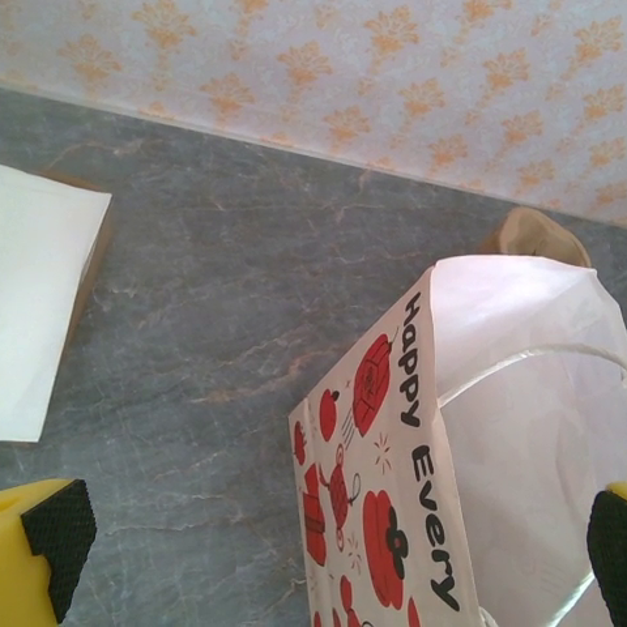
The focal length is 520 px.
what correction lines the end effector up with the bag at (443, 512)? horizontal and vertical
Use centimeters. No need to be exact.
Pointing the fingers straight at the bag calls for a shift of 4 cm to the right and 9 cm down.
How far ahead of the fingertips, in the direction they point, is the bag (centimeters)? No need to be exact.
To be level with the bag, the gripper must still advance 8 cm.
